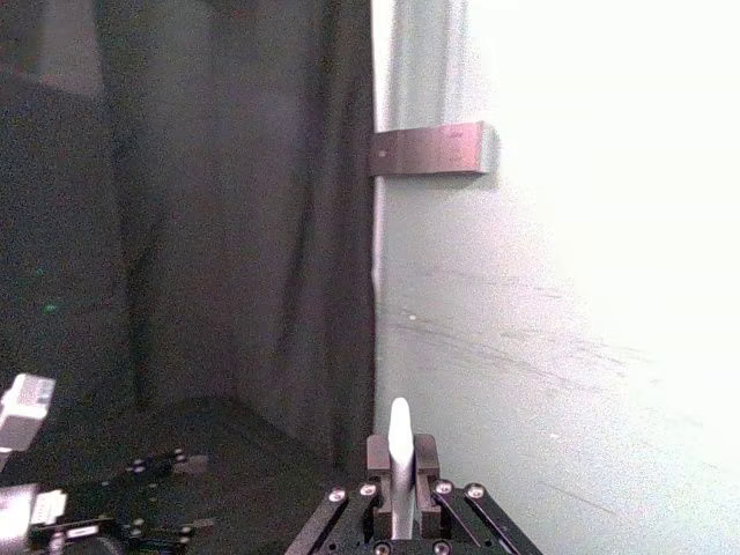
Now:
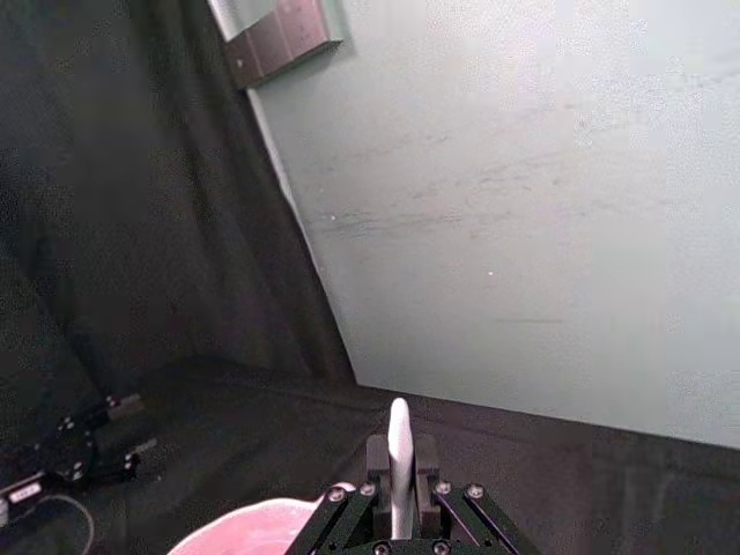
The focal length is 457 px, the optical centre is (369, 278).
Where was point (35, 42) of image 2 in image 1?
[223, 84]
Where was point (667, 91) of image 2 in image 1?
out of view
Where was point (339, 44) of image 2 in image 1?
[482, 175]
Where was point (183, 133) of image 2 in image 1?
[308, 195]
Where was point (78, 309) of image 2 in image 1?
[153, 319]
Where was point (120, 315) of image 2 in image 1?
[186, 336]
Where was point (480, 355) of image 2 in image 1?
[511, 508]
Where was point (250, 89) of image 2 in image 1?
[380, 177]
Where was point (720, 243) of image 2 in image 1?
out of view
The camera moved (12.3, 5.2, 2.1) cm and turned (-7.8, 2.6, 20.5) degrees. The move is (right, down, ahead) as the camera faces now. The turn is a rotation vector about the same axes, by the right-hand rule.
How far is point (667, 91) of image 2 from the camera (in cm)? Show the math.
In image 1: out of view, so can't triangulate
Estimated depth ~ 54.2 cm
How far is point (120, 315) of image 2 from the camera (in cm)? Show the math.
In image 1: (186, 336)
Lens distortion: small
Corrected for the turn = (186, 336) rotated by (7.8, -2.6, -20.5) degrees = (187, 339)
Shift in x = 187 - 120 = 67 px
Pixels from centre = 187 - 369 = -182 px
Depth = (focal length * move right - pixels from centre * move ahead) / shift = (457 * 12.3 - (-182) * 2.1) / 67 = (5621.1 - (-382.2)) / 67 = 6003.3 / 67 = 89.6 cm
